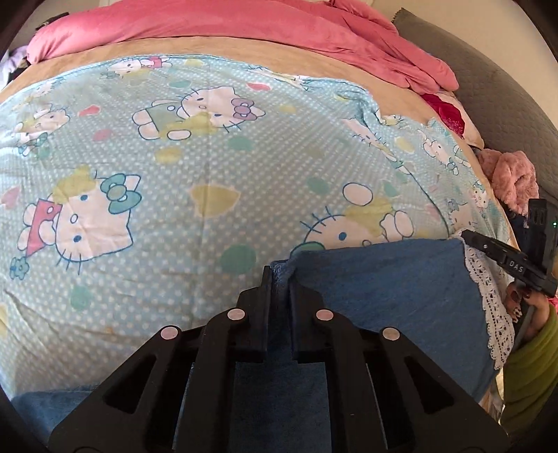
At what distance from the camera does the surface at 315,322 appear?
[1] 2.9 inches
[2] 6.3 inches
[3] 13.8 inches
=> 1
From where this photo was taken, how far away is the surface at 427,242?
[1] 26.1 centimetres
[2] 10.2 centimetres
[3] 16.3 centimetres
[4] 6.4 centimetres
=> 3
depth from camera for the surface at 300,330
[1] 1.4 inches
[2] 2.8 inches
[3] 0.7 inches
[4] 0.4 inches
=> 2
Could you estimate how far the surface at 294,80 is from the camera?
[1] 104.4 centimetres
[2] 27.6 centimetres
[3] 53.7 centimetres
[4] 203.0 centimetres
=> 2
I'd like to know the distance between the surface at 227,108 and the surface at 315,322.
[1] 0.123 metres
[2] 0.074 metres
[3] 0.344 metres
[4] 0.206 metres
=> 4
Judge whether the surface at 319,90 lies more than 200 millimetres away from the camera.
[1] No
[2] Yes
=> 2
